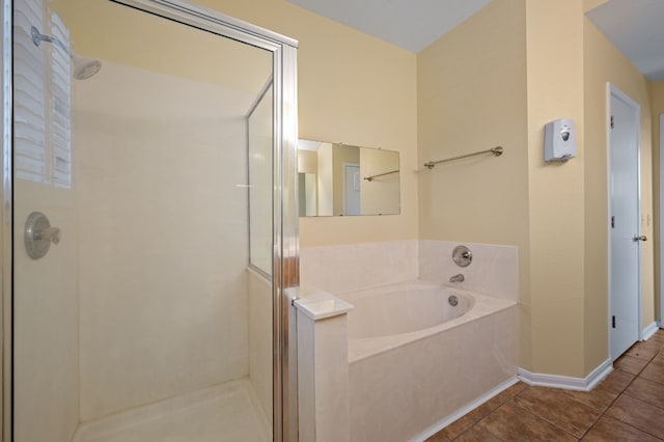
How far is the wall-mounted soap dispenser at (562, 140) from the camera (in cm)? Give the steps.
Edges: (559, 118), (559, 161)
True size: about 25.4 cm
Apparent size = 161 - 118 = 43 px
Focal length: about 270 px
Distance from the camera = focal length * true size / apparent size = 270 * 25.4 / 43 = 159.5 cm
